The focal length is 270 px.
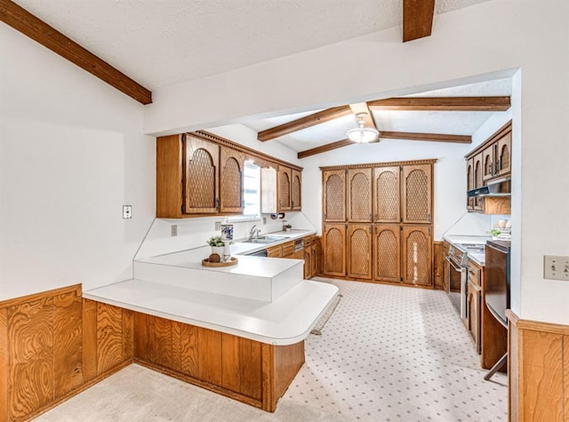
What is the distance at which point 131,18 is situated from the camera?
5.56 ft

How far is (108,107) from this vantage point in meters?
2.28

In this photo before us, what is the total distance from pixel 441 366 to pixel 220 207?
8.60 feet

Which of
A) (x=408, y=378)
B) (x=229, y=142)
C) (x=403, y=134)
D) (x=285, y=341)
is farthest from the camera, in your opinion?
(x=403, y=134)

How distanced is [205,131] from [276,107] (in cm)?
119

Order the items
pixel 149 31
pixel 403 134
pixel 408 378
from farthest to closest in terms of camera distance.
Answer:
pixel 403 134, pixel 408 378, pixel 149 31

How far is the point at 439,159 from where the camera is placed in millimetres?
4520

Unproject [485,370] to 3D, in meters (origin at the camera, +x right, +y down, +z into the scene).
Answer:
(1.74, 1.37, 2.32)

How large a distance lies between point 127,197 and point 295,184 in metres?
3.27

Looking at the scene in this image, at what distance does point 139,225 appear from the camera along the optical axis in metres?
2.54

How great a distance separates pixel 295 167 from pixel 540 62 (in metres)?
4.06

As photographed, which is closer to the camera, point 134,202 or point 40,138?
point 40,138

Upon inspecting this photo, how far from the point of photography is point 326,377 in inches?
87.7

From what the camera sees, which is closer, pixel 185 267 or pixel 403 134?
pixel 185 267

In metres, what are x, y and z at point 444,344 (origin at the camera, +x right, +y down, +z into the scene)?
(1.63, 1.36, 2.74)

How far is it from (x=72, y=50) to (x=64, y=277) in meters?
1.66

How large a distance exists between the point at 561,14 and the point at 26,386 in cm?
373

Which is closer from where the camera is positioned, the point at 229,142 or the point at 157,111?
the point at 157,111

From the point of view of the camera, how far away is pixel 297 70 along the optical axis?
6.11 feet

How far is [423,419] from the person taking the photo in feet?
5.83

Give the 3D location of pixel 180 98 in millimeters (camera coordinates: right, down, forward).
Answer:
(-922, -996, 2369)

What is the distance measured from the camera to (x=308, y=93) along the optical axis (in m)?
1.81

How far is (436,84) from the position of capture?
5.03 feet
